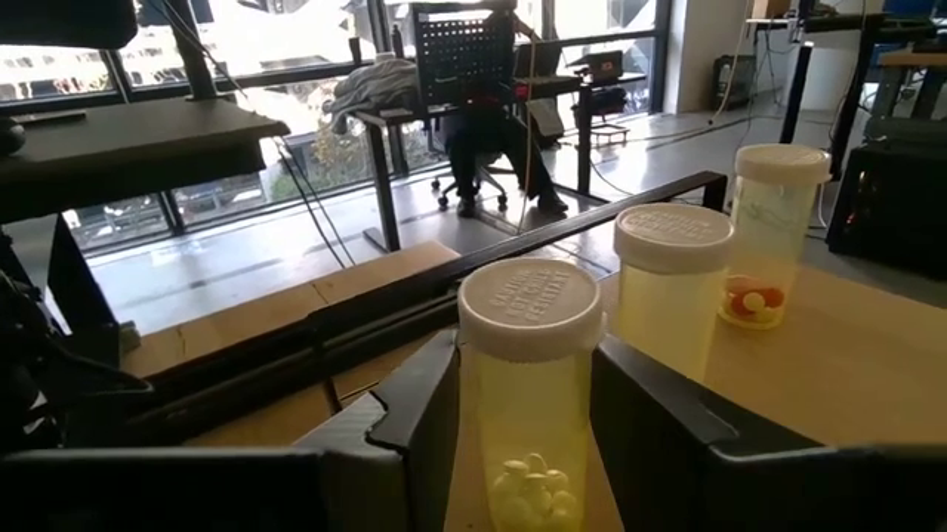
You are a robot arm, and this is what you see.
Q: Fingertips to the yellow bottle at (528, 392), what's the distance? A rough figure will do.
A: 2 cm in a straight line.
